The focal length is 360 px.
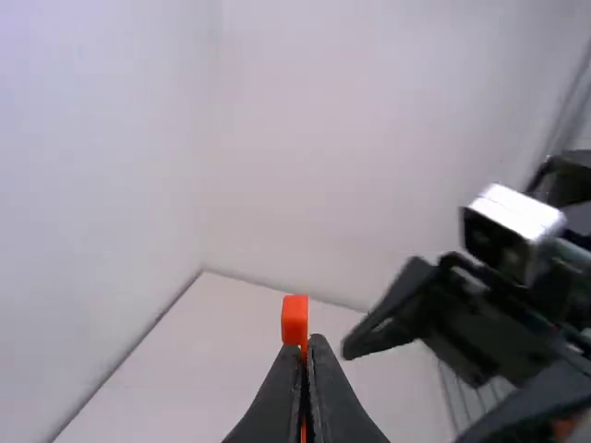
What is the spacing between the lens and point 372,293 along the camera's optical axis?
1.022m

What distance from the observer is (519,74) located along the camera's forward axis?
0.765 m

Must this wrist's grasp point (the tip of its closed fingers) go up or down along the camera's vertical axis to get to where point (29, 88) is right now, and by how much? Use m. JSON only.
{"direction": "up", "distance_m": 0.190}

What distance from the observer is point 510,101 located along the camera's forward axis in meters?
0.787

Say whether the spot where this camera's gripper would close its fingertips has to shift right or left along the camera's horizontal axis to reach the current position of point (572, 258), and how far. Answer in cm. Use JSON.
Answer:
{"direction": "right", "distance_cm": 12.1}

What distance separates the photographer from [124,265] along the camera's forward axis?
0.675 m

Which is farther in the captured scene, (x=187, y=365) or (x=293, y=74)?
(x=293, y=74)

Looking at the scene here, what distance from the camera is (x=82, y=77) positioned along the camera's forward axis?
47.7 centimetres

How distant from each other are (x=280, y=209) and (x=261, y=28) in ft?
1.440

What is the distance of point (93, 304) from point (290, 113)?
588 millimetres

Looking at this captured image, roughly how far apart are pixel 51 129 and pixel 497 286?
1.690ft

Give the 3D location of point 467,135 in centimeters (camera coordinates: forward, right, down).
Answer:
(82.9, 38.0, -20.8)

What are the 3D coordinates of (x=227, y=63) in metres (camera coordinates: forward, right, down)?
(0.862, -0.182, -0.389)

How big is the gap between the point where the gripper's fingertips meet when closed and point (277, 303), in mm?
926

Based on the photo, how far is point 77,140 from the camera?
1.615ft

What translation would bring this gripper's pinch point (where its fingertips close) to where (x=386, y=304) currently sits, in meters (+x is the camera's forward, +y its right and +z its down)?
(0.120, 0.049, 0.013)

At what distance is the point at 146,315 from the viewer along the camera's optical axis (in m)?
0.801

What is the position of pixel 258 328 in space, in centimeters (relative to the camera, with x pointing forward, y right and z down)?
(88.8, -11.2, 25.4)

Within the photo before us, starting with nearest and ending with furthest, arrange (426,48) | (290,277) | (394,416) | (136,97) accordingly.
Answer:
(136,97) → (394,416) → (426,48) → (290,277)

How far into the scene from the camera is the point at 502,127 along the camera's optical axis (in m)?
0.810

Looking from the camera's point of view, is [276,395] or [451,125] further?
[451,125]

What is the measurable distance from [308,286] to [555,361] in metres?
0.889

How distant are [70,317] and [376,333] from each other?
1.771ft

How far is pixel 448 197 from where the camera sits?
2.917 ft

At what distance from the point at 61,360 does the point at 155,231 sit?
292 millimetres

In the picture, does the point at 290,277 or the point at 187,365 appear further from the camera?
the point at 290,277

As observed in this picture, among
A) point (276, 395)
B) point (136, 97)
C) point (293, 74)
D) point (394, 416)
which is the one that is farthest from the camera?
point (293, 74)
